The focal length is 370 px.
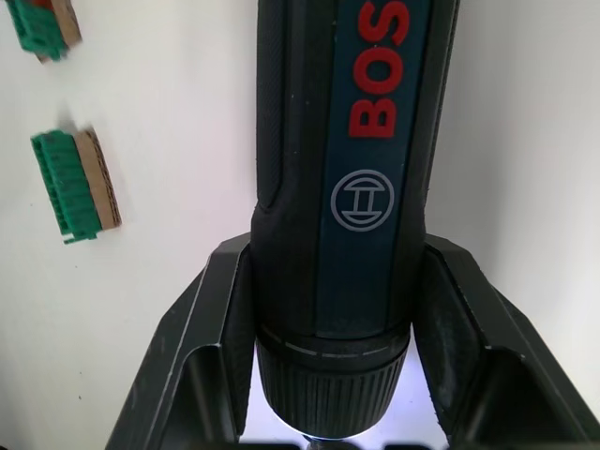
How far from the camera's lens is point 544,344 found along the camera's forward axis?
2.37 inches

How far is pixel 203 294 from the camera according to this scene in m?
0.069

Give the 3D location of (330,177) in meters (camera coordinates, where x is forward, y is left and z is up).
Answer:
(0.066, -0.005, 0.008)

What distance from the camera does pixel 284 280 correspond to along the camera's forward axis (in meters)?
0.075

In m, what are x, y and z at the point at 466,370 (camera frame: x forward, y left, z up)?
(0.063, -0.028, -0.025)

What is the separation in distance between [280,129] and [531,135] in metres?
0.083

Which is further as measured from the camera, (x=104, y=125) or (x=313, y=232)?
(x=104, y=125)

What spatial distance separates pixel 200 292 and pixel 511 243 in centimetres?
9.6

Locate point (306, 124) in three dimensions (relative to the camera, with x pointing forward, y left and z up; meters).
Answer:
(0.064, -0.001, 0.017)

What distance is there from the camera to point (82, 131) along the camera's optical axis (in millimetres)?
174

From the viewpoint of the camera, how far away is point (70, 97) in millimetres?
175

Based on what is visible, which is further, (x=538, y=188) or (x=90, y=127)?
(x=90, y=127)

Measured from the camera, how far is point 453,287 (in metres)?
0.069

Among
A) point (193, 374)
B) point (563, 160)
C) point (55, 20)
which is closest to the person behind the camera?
point (193, 374)

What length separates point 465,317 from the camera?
6.3 cm

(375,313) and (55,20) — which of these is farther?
(55,20)

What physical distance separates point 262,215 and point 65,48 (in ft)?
0.515

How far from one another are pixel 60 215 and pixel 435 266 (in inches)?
6.64

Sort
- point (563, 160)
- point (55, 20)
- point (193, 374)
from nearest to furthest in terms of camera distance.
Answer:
point (193, 374)
point (563, 160)
point (55, 20)

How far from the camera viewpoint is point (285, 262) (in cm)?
7.4

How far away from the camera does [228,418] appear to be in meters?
0.068

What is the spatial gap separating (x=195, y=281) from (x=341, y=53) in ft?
0.160

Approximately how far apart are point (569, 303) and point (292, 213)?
0.319 ft
